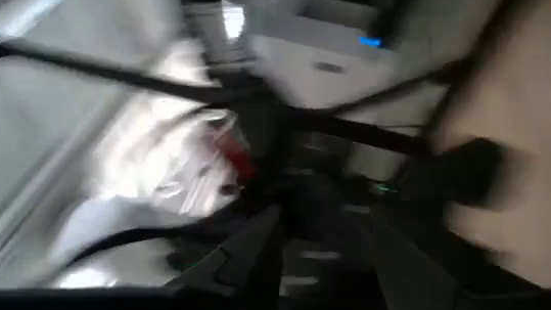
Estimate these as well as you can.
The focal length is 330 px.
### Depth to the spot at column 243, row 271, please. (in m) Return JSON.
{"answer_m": 0.062}

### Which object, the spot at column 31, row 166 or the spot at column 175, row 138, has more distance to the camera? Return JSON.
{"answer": "spot at column 175, row 138"}

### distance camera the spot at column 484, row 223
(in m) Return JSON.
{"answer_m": 0.382}

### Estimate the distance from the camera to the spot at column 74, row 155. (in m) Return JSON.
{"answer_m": 2.353}

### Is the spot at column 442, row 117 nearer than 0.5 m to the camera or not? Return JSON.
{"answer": false}

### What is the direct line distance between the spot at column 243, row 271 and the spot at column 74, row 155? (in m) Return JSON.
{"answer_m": 2.669}

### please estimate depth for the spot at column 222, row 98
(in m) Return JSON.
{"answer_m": 0.273}

